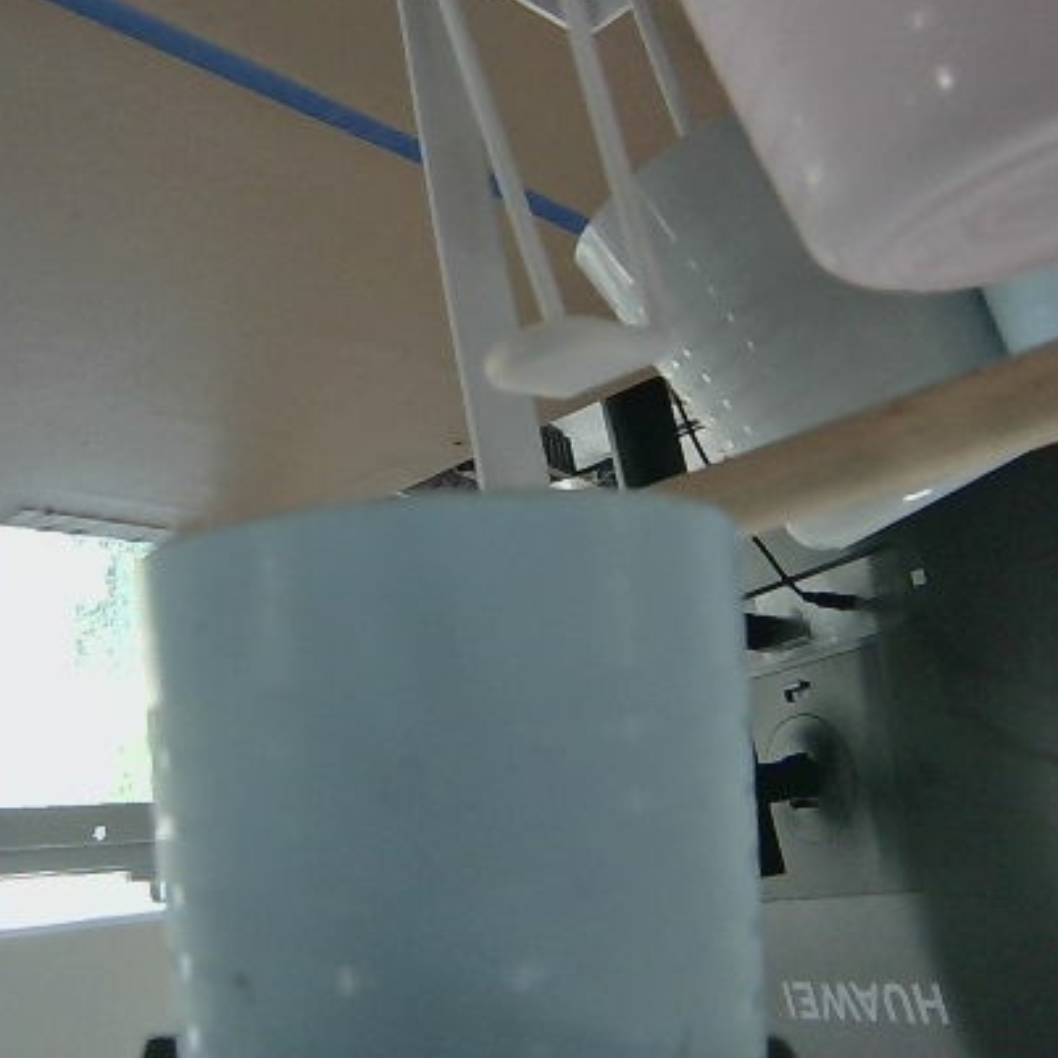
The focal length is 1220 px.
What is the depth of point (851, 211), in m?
0.13
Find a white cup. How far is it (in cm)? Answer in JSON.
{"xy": [451, 717], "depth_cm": 9.3}
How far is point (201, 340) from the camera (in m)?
0.51
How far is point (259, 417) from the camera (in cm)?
58.7
